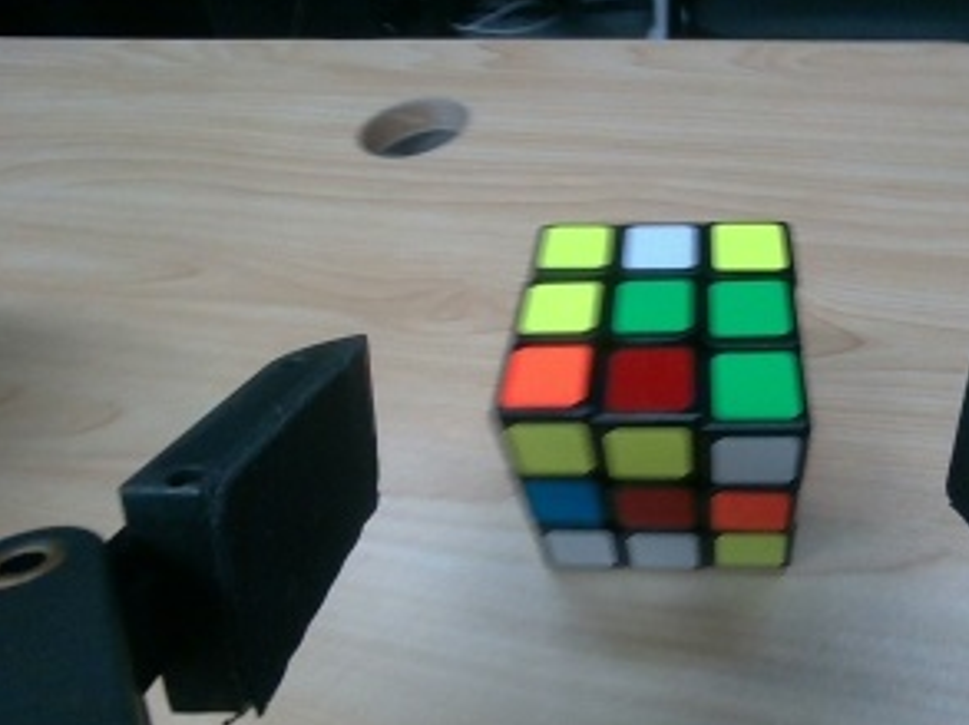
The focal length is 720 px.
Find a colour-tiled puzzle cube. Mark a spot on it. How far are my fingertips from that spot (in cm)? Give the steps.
Where the fingertips would meet: at (647, 385), depth ≈ 11.2 cm
Colour-tiled puzzle cube: at (653, 408), depth ≈ 12.6 cm
Forward = object depth - fingertip depth = 12.6 - 11.2 = 1.4 cm
Right of the fingertips ≈ 0.2 cm
Down from the fingertips ≈ 0.5 cm
Distance = sqrt(forward^2 + right^2 + down^2) = sqrt(1.4^2 + 0.2^2 + 0.5^2) = 1.5 cm
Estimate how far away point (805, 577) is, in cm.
15.9
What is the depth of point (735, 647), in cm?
15.1
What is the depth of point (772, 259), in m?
0.147
